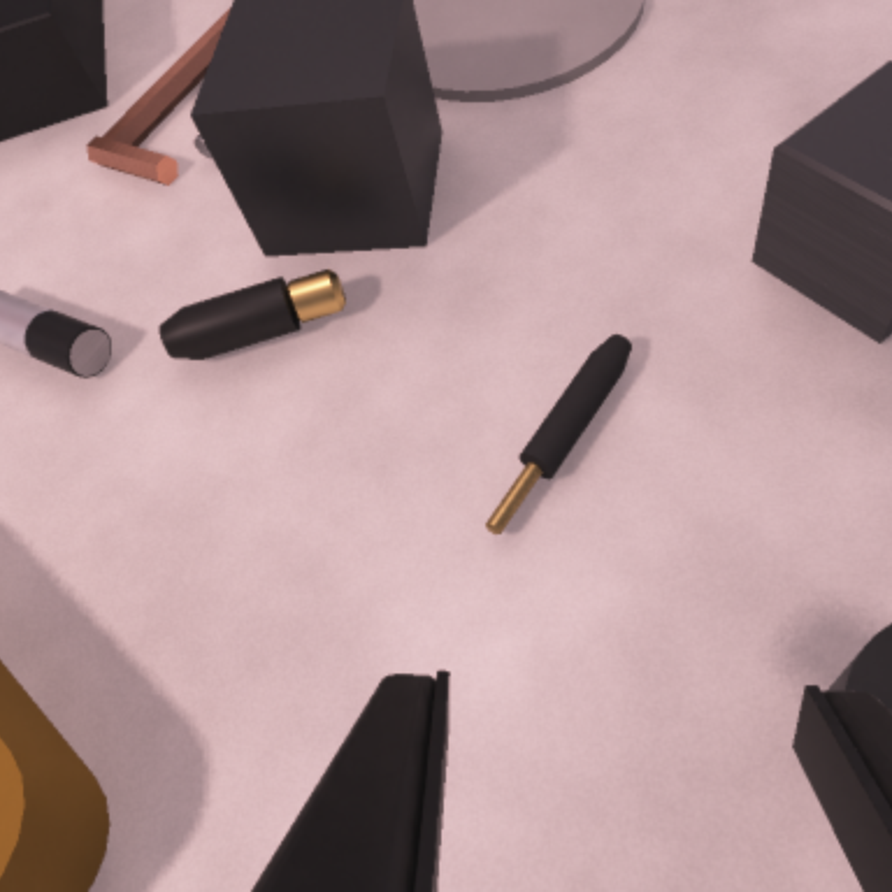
Query: Moving forward 30 cm along where it's aimed, does the hand stay short of the hex key at (154, 114)? Write 1 for yes and 0 for no.
Result: 0
Query: Could you estimate how far the plug at (249, 314) is from the fingertips of the gripper?
Result: 14.7 cm
Query: Tell me how much farther the gripper must advance to line up with the block at (890, 196).
Result: 9.0 cm
Query: Gripper-to-battery at (29, 328) alignment offset, please.
Result: left: 13.9 cm, up: 1.6 cm
Query: Gripper pointing at the block at (324, 124) with under 5 cm of offset from its axis? Write 1 for yes and 0 for no.
Result: 0
Query: From the wrist camera view, how far is the plug at (565, 423) from the fingertips?
Result: 9.0 cm
